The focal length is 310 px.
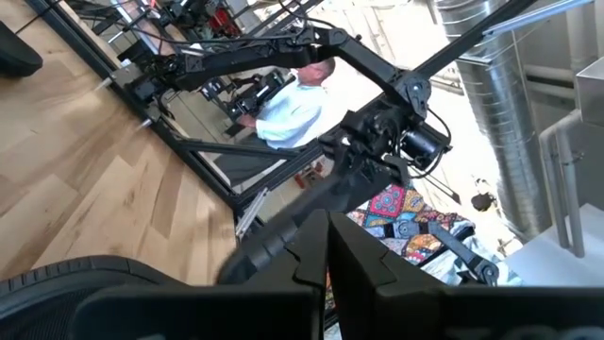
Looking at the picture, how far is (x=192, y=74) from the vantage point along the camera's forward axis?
0.64m

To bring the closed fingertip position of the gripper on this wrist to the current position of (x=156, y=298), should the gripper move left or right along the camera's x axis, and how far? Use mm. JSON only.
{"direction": "left", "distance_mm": 27}

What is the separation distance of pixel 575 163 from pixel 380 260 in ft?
10.05

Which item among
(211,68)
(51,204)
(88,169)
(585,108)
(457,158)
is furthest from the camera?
(457,158)

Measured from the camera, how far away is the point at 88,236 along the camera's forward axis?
33.9 centimetres

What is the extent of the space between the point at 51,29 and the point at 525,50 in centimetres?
312.2

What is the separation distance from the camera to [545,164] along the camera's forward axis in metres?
2.36

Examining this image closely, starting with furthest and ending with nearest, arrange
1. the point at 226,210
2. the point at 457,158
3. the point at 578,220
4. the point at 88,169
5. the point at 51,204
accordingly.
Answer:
the point at 457,158, the point at 578,220, the point at 226,210, the point at 88,169, the point at 51,204

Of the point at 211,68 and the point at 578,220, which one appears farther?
the point at 578,220

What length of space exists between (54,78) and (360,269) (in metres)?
0.59

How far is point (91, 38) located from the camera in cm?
67.0

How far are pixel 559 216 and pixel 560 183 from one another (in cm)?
33.2

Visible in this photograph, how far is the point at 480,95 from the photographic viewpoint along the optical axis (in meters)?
2.74

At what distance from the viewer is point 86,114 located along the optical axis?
489 millimetres

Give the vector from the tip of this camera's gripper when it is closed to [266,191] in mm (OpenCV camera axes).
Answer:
(-113, 32, 734)

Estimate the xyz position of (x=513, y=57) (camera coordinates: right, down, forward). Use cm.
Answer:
(171.6, -94.4, 247.2)

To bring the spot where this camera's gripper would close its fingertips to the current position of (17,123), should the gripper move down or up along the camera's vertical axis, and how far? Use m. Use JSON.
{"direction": "up", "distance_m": 0.076}

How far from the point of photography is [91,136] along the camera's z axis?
1.522 ft

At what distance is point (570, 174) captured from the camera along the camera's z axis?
222.6cm

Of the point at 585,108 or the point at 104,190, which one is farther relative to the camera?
the point at 585,108

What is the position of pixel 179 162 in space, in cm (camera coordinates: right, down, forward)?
(-29.0, -2.3, 71.3)

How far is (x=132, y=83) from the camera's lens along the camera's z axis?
0.67m

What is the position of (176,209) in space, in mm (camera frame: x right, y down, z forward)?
(-233, 67, 559)

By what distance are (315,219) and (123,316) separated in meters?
0.07

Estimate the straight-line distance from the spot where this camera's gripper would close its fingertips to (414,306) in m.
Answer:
0.07

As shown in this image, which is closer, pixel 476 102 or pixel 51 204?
pixel 51 204

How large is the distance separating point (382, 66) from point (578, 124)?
243.3 centimetres
